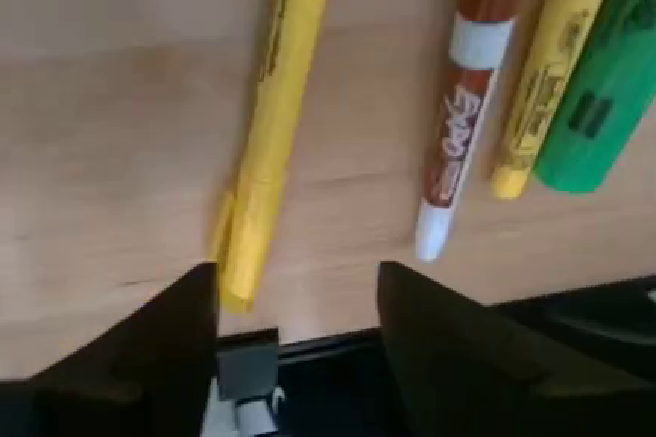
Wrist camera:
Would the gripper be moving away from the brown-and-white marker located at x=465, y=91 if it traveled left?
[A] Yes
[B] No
[A]

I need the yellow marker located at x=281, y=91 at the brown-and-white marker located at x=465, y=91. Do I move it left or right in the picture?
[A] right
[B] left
[A]

